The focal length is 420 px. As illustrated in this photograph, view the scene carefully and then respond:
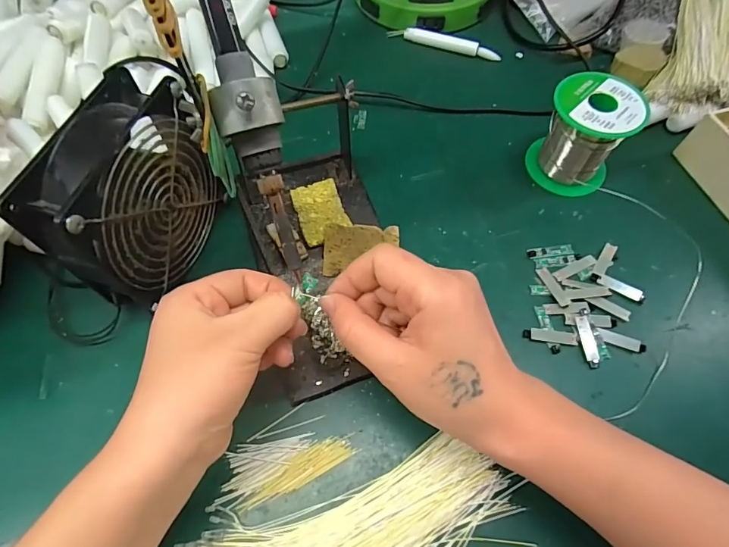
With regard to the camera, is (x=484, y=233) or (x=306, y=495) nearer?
(x=306, y=495)

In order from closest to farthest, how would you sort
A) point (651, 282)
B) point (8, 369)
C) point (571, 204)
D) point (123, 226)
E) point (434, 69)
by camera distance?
point (123, 226) → point (8, 369) → point (651, 282) → point (571, 204) → point (434, 69)

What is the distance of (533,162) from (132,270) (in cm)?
32.7

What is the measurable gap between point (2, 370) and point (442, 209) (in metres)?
0.341

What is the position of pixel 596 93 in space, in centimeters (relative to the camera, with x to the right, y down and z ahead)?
(17.4, -13.5, 31.6)

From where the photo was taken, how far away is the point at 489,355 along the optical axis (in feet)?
0.677

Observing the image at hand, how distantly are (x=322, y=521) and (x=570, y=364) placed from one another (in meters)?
0.193

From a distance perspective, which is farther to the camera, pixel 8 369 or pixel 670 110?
pixel 670 110

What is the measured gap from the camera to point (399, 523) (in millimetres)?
243

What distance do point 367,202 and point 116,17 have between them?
29.7 cm

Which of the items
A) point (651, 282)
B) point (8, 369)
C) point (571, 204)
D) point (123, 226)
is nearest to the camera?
point (123, 226)

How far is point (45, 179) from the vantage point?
22.7 centimetres

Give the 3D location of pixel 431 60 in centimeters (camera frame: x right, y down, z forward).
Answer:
(6.8, -21.7, 43.2)

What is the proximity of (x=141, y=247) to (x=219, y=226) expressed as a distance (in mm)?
84

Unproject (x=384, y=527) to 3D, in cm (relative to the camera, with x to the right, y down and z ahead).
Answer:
(1.1, 14.5, 24.1)

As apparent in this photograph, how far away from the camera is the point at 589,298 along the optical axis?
1.021ft

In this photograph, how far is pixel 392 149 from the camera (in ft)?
1.254

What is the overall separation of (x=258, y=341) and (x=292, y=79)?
31.4cm

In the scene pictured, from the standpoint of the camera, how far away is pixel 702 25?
0.366 m

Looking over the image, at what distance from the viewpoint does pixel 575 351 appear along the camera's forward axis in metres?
0.297

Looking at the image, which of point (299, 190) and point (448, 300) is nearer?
point (448, 300)

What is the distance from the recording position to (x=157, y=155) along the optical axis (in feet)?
0.835

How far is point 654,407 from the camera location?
283mm
